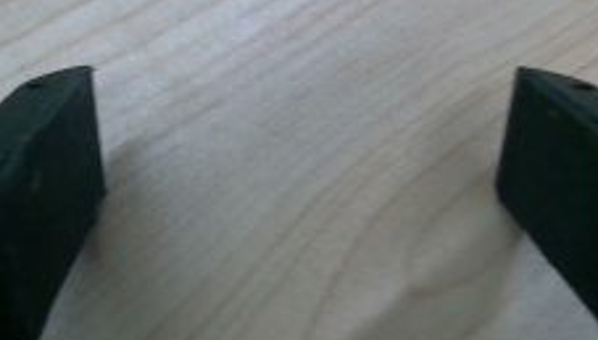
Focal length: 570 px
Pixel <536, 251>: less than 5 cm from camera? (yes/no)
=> no
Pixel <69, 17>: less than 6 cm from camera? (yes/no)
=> no
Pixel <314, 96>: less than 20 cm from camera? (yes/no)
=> yes
